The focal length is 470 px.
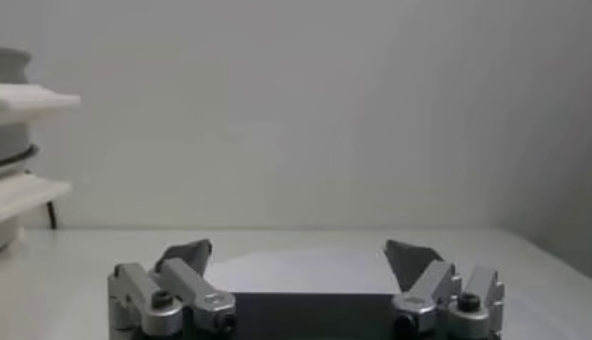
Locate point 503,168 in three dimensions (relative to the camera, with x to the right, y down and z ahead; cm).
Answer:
(28.5, -0.3, 65.6)

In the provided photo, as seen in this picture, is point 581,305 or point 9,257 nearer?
point 9,257

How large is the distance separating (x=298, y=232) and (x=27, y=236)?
0.35 m

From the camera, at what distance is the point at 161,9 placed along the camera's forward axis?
1.921 ft

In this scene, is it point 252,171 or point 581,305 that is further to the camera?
point 252,171

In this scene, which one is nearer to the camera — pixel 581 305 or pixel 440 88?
pixel 581 305

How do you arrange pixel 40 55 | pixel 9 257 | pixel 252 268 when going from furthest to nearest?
pixel 40 55
pixel 252 268
pixel 9 257

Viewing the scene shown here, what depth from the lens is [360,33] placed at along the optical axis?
606 mm

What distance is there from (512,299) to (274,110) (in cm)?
35.4

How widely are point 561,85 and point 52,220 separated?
711mm

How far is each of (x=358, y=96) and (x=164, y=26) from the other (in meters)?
0.27

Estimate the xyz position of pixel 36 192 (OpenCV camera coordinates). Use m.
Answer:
(-0.159, 0.014, 0.280)

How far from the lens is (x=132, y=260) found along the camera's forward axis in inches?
20.57

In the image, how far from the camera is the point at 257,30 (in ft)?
1.96

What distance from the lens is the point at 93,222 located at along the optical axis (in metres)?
0.63

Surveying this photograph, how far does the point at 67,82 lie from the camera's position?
1.944 ft

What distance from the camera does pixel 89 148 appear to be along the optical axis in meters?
0.61

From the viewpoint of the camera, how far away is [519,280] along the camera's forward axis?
500 mm

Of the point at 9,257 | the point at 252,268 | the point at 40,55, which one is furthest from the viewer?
the point at 40,55

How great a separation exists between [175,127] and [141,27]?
137mm

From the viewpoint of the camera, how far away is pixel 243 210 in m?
0.64

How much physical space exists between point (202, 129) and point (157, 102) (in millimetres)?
68

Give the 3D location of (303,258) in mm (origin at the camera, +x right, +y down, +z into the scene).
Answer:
(6, 87, 470)
